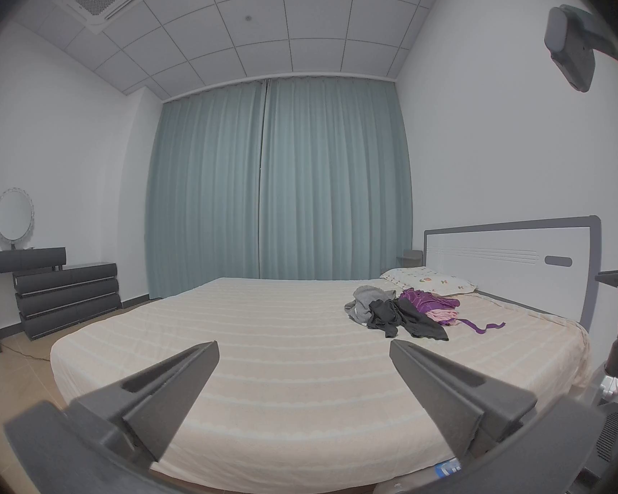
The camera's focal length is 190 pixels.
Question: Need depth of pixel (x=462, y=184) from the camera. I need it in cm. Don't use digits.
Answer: One hundred thirteen centimetres.

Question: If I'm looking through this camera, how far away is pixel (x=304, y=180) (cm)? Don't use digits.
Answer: One hundred ninety-four centimetres.

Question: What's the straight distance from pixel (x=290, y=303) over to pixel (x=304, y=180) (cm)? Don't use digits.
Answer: One hundred thirty-nine centimetres.

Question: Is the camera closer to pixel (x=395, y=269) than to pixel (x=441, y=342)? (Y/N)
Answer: N.

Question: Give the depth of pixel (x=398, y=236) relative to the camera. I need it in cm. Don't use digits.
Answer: One hundred ninety-six centimetres.

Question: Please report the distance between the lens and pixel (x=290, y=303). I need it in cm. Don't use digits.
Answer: Ninety-nine centimetres.

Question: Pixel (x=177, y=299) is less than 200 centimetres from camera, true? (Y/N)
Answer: Y.

